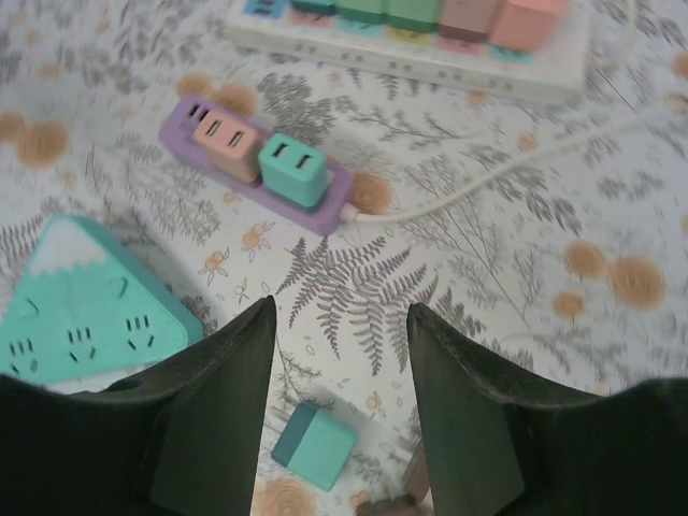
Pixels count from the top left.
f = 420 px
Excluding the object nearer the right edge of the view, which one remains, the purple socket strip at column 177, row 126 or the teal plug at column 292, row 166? the purple socket strip
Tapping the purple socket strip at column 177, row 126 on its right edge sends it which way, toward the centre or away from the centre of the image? away from the centre
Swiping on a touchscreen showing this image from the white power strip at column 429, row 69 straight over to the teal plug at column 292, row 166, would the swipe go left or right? left
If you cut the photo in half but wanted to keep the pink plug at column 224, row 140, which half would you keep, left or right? left
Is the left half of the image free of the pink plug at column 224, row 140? no
